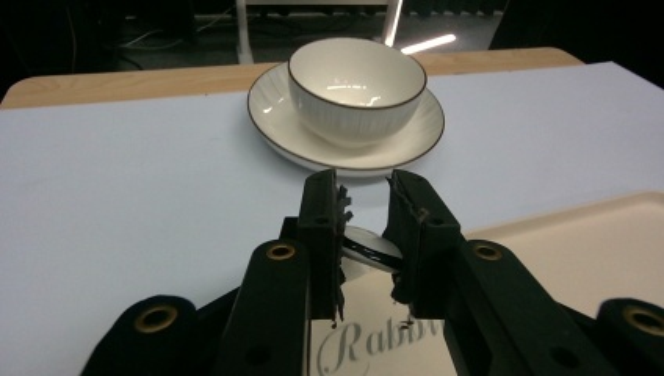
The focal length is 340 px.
point [201, 292] or point [552, 132] farther away ... Point [552, 132]
the white spoon located at [370, 248] or the bowl located at [356, 86] farther away ... The bowl
point [166, 14] or point [411, 79] farther away ... Point [166, 14]
point [207, 165] or point [43, 24] farther away ... Point [43, 24]
point [254, 165] distance from viewpoint ... 0.292 m
